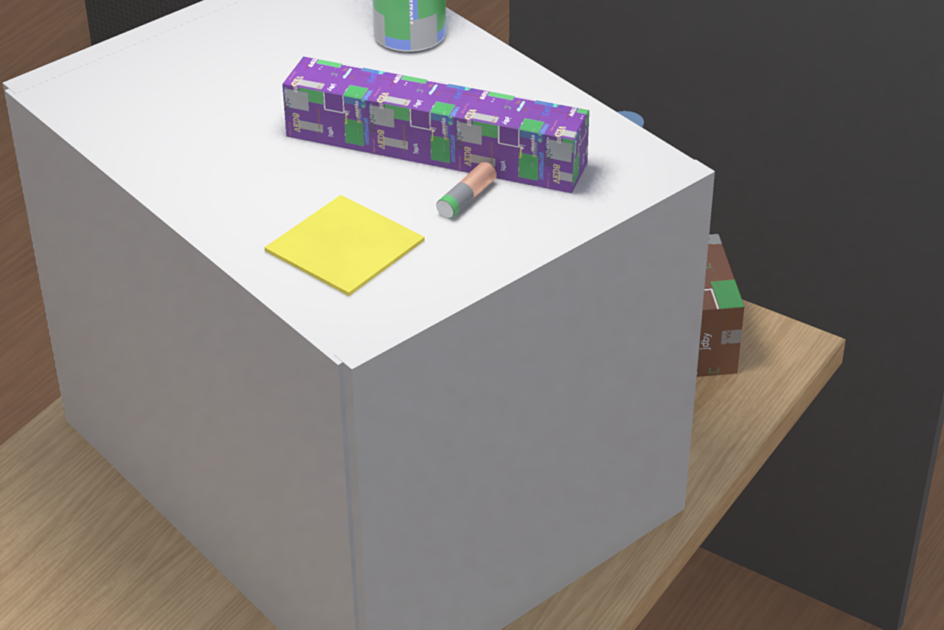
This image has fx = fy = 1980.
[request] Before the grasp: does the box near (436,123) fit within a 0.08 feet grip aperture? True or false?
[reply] false
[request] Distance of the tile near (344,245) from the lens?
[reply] 4.1 feet
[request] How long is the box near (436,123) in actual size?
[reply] 0.7 feet
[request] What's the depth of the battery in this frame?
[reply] 4.2 feet
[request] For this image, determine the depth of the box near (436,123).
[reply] 4.3 feet
